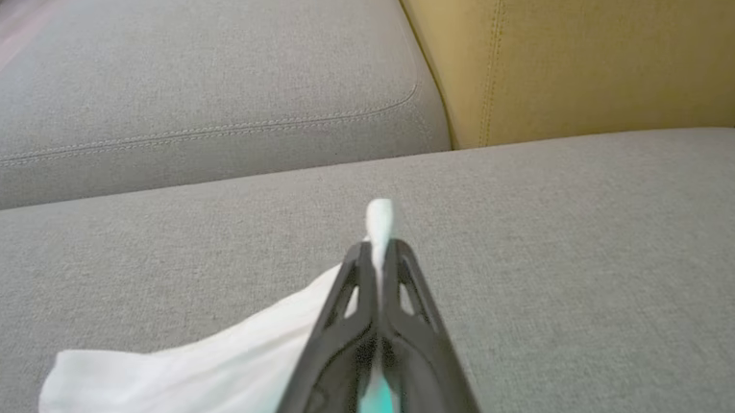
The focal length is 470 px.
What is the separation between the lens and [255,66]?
522 millimetres

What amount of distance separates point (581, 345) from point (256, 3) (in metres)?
0.598

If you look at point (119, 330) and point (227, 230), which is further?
point (227, 230)

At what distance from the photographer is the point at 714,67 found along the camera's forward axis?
464mm

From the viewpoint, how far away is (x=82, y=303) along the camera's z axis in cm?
26.0

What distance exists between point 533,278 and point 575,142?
6.02 inches

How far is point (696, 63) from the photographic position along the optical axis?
459mm

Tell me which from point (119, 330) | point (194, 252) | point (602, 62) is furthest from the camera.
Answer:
point (602, 62)

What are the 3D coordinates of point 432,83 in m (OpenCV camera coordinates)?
(0.073, -0.139, 0.535)

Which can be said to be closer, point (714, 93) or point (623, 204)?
point (623, 204)

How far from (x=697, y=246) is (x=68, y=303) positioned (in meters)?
0.355

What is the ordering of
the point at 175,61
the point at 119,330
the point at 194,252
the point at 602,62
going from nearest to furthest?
the point at 119,330 → the point at 194,252 → the point at 602,62 → the point at 175,61

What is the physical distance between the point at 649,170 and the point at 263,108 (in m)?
0.353

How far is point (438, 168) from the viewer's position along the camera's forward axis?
1.118 ft

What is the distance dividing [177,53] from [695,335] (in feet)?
1.805

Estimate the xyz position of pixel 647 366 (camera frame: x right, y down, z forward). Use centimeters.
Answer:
(12.7, 7.3, 21.1)

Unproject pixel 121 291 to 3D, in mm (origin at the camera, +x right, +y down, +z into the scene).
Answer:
(-138, 48, 265)

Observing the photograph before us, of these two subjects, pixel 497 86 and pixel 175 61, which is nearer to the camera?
pixel 497 86

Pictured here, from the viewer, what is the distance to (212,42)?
562 millimetres

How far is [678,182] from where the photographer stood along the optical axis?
12.33 inches

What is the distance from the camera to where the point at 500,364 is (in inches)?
8.44

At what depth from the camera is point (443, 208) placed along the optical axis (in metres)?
0.302

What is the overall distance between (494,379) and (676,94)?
1.396 ft
